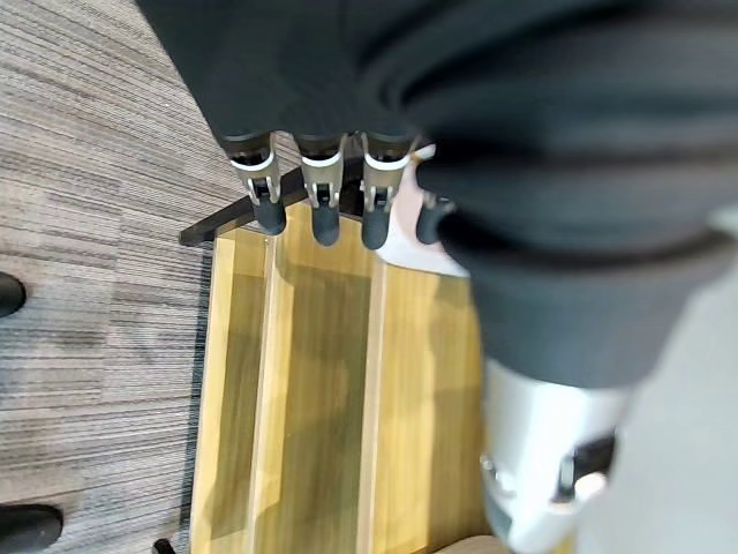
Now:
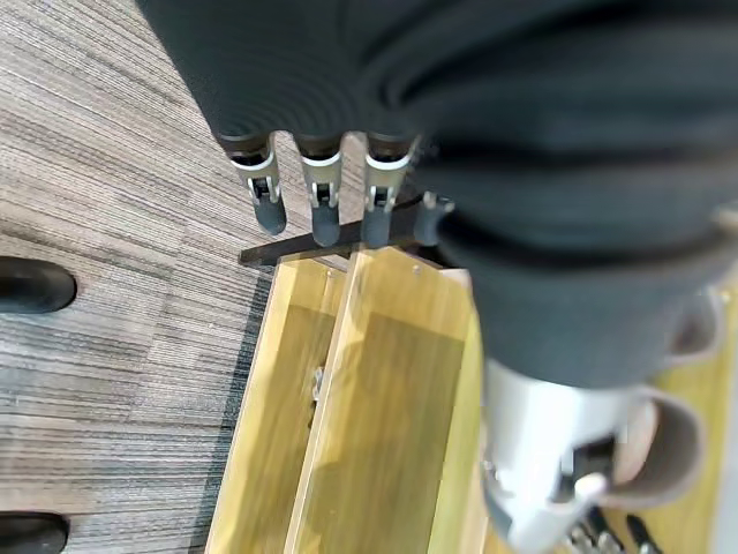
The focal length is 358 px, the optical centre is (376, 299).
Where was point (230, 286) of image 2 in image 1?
[175, 267]
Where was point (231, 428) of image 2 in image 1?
[199, 396]
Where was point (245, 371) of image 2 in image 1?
[202, 343]
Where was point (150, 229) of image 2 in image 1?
[86, 222]
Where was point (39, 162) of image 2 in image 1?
out of view
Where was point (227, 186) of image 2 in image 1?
[155, 171]
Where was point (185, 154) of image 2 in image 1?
[106, 145]
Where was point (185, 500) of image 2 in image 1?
[169, 465]
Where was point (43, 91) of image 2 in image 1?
out of view
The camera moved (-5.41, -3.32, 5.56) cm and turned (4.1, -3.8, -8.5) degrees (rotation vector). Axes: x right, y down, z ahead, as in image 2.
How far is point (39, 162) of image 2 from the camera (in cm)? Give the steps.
In image 1: out of view, so can't triangulate
Depth by eye ~ 42.8 cm
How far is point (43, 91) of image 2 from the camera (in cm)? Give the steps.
In image 1: out of view, so can't triangulate
Depth by eye ~ 42.8 cm
